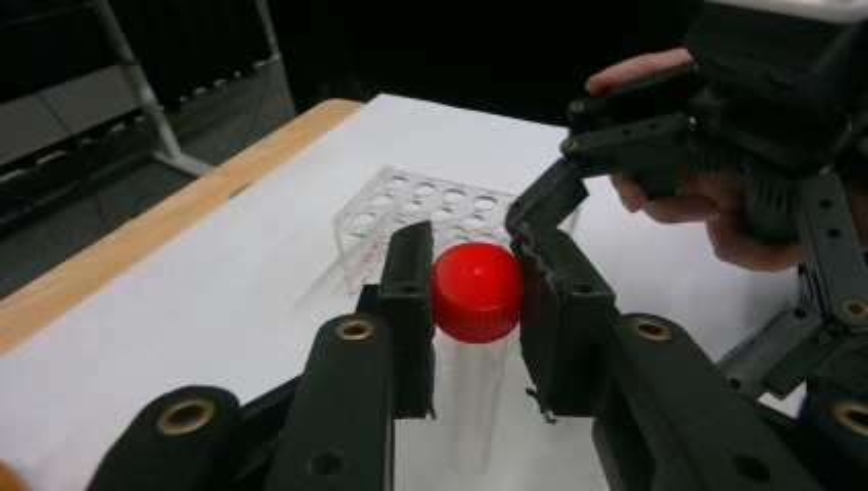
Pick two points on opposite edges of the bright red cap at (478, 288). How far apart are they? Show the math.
Actual size ~ 2.2 cm
Edges: (478, 244), (478, 342)
Apparent size = 342 - 244 = 98 px
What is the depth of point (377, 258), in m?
0.312
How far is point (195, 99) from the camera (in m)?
2.174
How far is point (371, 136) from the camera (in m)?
0.541
